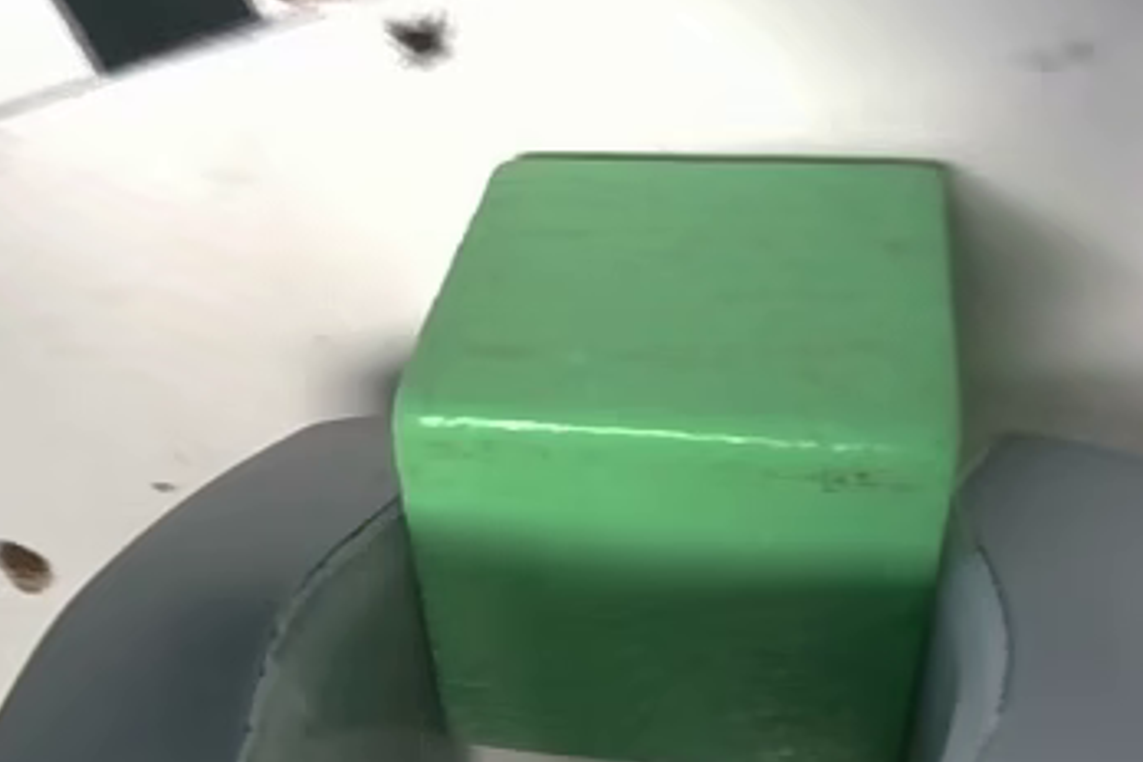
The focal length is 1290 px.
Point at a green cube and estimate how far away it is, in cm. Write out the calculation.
Pixel: (678, 412)
Endpoints: (398, 467), (956, 477)
Apparent size = √((956 − 398)² + (477 − 467)²) = 558 px
Physical size ≈ 4.0 cm
Depth = focal length × physical size ÷ apparent size = 1290 × 4.0 ÷ 558 = 9.2 cm
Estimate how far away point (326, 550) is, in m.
0.10
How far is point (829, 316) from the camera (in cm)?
9.6
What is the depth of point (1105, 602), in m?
0.08
